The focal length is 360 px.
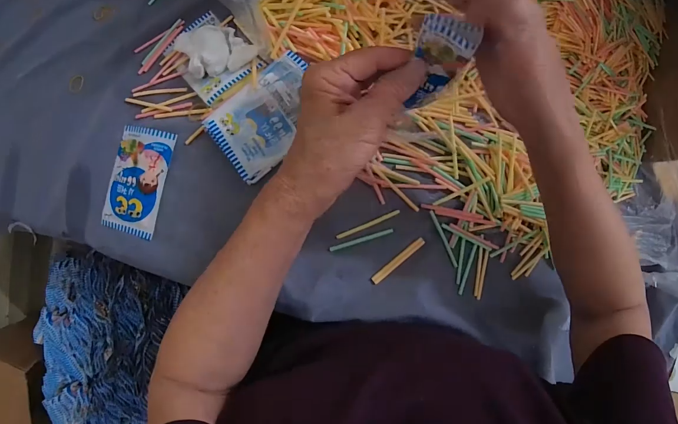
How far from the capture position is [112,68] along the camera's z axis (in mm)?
324

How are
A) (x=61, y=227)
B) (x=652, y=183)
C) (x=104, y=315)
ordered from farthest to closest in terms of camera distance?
(x=104, y=315)
(x=652, y=183)
(x=61, y=227)

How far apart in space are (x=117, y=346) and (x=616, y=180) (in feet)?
2.507

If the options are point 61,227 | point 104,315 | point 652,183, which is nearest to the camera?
point 61,227

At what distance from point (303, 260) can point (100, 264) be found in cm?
39.0

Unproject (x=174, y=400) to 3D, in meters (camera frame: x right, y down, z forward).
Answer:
(-0.133, 0.145, 0.238)

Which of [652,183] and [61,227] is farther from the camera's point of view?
[652,183]

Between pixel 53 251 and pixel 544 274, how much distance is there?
816 mm

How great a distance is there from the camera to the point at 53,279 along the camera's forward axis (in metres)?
0.471

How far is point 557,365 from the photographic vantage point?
0.348 metres

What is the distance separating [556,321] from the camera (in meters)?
0.350

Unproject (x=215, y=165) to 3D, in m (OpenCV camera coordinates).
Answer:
(-0.116, -0.046, 0.331)

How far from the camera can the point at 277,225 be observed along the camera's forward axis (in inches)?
9.55

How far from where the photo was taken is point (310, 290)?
1.082 ft

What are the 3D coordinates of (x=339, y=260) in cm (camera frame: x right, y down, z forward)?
(0.1, 4.5, 33.6)

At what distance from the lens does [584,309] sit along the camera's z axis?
0.267 m

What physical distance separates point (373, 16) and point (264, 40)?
0.109 metres

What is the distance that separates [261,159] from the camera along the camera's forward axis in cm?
31.5

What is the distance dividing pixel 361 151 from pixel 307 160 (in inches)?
1.32

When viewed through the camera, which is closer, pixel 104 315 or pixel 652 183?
pixel 652 183

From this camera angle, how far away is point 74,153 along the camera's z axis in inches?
12.25

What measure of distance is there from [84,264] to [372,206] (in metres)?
0.478
